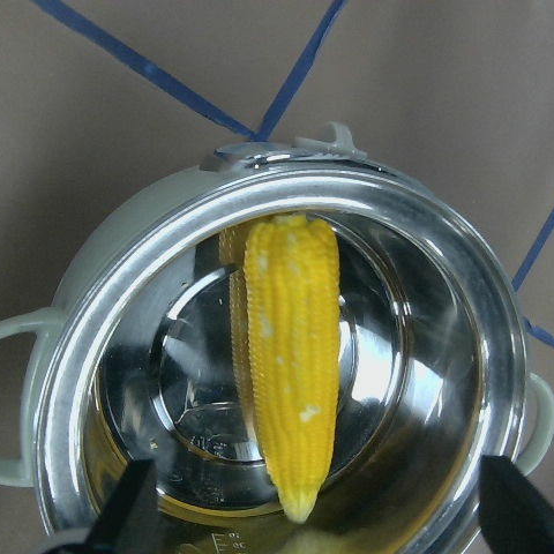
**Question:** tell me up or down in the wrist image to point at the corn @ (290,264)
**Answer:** Up.

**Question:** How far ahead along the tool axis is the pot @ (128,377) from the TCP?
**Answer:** Around 14.2 cm.

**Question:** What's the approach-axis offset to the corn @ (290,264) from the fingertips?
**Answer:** Around 11.6 cm.

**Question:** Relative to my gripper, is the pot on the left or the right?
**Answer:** Left.

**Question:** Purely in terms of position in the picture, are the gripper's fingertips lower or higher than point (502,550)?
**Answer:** Higher.

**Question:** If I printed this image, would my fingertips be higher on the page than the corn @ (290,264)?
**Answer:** No.

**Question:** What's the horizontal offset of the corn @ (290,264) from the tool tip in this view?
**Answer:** 0.4 cm left.

